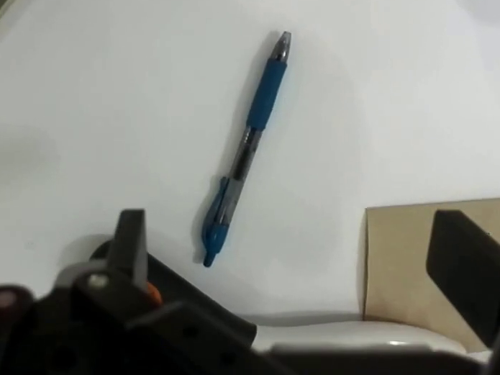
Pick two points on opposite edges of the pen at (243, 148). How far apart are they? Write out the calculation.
True size ≈ 14.3 cm
Endpoints: (202, 262), (286, 32)
Size in pixels = √((286 − 202)² + (262 − 32)²) = 245 px
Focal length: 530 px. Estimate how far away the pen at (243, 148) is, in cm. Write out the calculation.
Distance from the camera = focal length × true size / size in pixels = 530 × 14.3 / 245 = 30.9 cm
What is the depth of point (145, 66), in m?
0.287
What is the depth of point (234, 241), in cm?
32.2
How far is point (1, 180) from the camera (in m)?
0.298
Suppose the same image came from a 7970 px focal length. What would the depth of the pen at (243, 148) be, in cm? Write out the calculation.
Distance from the camera = focal length × true size / size in pixels = 7970 × 14.3 / 245 = 465.2 cm
